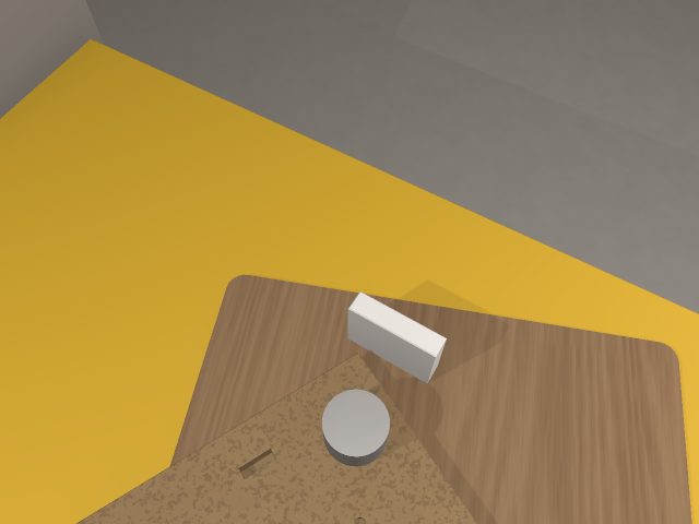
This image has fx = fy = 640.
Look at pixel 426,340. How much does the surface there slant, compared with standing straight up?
approximately 90 deg
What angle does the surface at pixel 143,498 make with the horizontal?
approximately 0 deg
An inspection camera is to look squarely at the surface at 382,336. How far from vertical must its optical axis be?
approximately 90 deg
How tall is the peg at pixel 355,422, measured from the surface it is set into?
approximately 1 in
